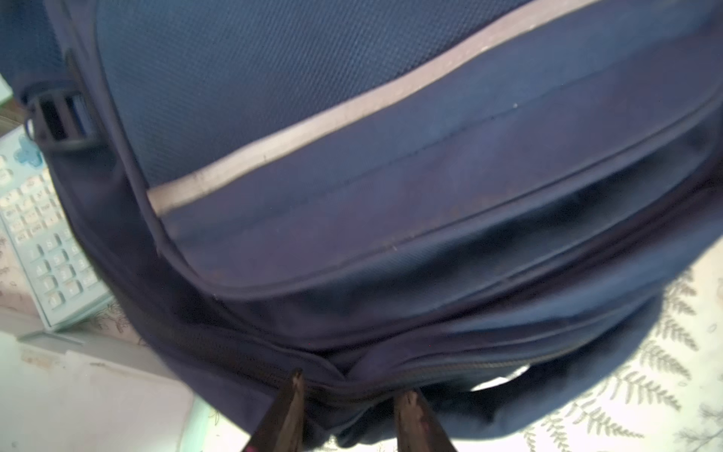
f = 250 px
Am I to the right of the calculator, meaning I should slide left? Return a boolean.
True
is the bag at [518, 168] more right than the gripper fingers
Return a boolean.
True
In the gripper's frame, what's the up/down move from the current aim to the bag? Roughly is fine.
Estimate: 7 centimeters up.
